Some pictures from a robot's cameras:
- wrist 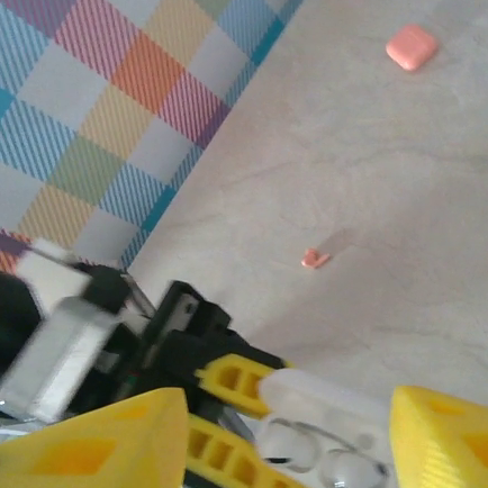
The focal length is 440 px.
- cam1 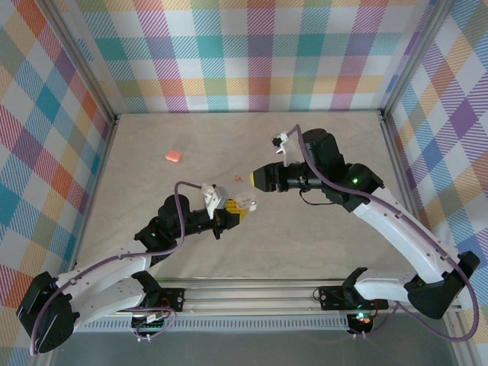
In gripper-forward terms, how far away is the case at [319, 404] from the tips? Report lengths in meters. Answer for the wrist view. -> It's 0.053 m.
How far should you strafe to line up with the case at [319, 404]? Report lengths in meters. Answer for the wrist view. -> 0.013 m to the right, approximately.
